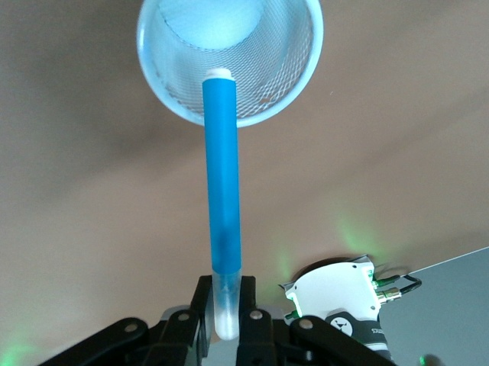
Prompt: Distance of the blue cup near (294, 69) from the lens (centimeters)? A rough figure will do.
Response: 17 cm

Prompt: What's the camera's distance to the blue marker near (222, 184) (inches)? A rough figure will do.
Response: 5 in

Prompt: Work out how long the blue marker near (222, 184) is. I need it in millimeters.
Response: 130 mm

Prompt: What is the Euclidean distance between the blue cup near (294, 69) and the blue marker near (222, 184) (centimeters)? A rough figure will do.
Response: 8 cm

